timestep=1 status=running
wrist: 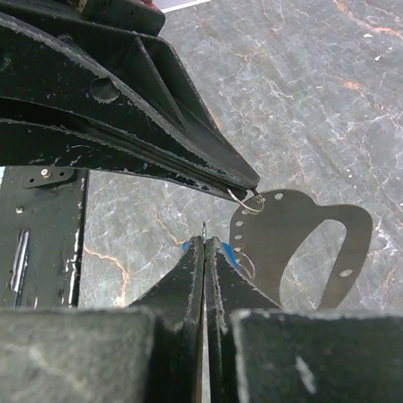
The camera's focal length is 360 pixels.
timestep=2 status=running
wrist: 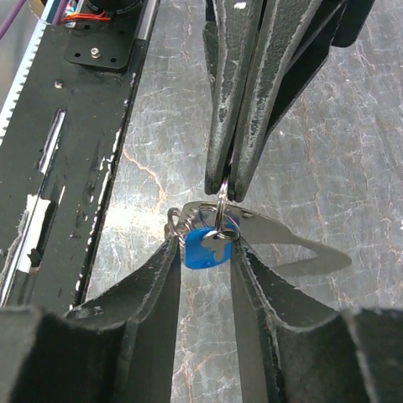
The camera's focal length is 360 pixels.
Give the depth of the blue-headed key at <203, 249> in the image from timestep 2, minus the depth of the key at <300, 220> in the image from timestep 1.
-21.7 centimeters
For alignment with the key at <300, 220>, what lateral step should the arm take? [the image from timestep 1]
9.1 centimeters right
